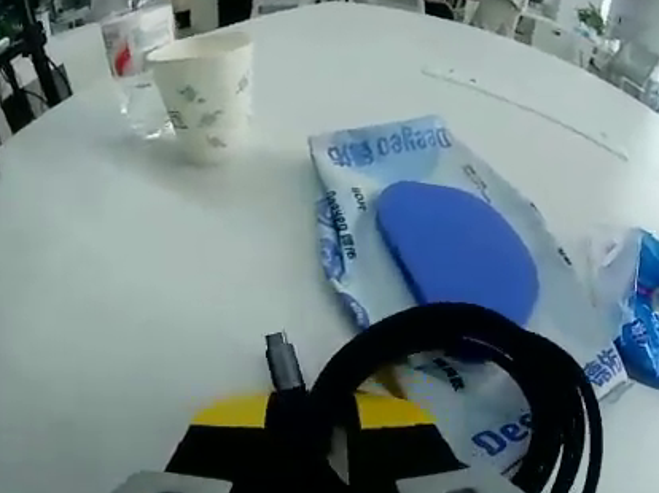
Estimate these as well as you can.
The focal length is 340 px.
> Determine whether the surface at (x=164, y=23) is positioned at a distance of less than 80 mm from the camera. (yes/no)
No.
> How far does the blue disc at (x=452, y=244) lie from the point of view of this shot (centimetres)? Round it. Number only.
16
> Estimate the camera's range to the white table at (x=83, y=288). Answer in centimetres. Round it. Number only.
15
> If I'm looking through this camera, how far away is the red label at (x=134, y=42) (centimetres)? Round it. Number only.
18
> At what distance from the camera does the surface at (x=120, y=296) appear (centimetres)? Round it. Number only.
15
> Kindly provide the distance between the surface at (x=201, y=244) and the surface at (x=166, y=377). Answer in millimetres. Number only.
77
